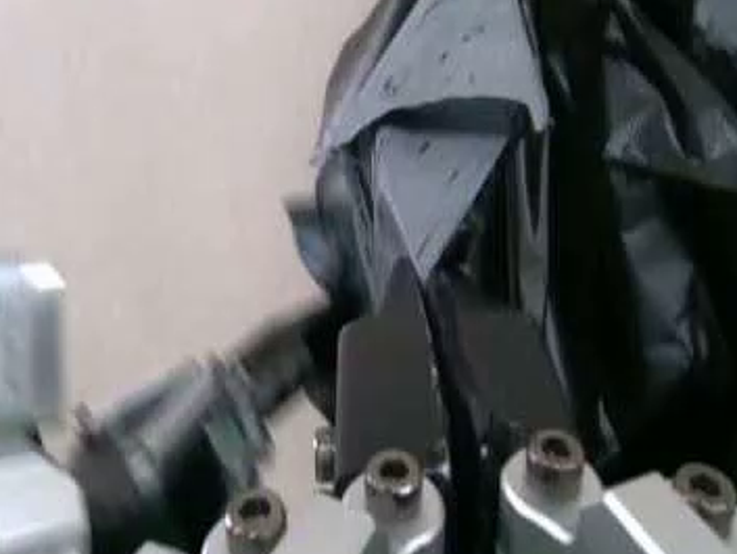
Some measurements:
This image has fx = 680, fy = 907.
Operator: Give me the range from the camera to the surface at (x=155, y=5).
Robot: 50.3 cm
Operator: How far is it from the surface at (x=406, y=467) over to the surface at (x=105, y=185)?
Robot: 54.4 cm
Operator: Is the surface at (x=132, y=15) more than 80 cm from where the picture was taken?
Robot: No
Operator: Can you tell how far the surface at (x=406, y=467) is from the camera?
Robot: 8.7 cm
